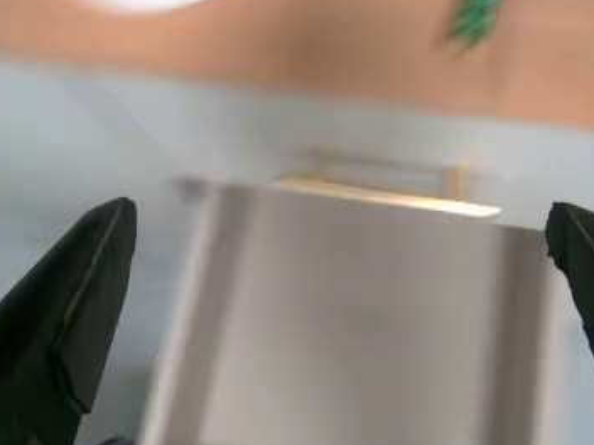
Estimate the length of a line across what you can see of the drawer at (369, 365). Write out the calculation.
True size ≈ 33.8 cm
Edges: (164, 350), (558, 380)
Size in the image = √((558 − 164)² + (380 − 350)²) = 395 px
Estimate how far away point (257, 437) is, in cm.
61.2
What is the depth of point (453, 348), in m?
0.599
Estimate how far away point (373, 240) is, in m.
0.633
